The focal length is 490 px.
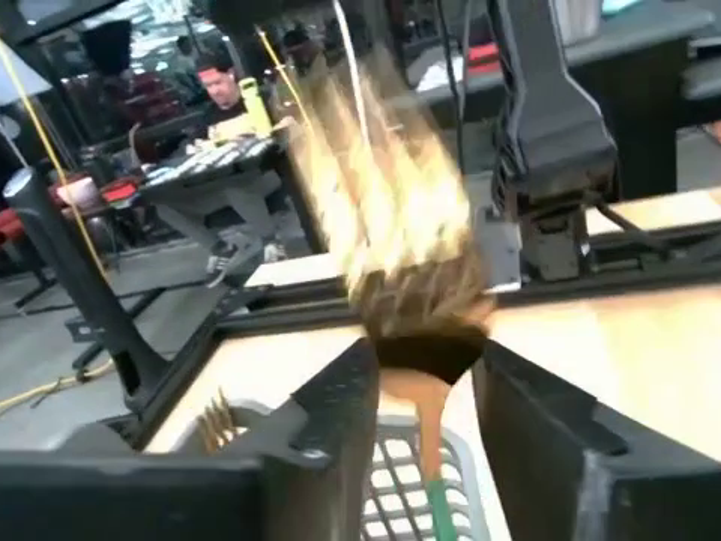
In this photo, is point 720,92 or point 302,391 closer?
point 302,391

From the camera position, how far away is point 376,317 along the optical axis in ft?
0.315

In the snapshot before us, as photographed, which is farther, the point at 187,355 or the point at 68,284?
the point at 68,284

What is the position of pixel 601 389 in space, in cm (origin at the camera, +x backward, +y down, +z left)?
(-32.7, 8.1, -16.4)

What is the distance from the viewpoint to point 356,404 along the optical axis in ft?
0.245

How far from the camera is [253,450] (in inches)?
2.31

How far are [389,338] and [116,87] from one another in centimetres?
410.3

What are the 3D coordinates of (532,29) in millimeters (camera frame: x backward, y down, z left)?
(-362, -180, -129)

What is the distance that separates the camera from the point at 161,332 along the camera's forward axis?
2760mm

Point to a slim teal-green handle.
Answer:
[442, 511]

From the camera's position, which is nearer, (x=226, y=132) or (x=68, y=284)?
(x=68, y=284)

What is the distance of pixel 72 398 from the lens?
2.418m

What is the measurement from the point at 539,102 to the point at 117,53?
155.64 inches

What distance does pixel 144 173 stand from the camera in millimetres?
2376

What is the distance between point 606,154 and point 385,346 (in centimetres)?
34.8

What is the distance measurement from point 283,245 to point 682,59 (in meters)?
2.385

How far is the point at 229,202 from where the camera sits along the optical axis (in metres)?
2.626

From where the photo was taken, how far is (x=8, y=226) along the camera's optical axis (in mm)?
2204
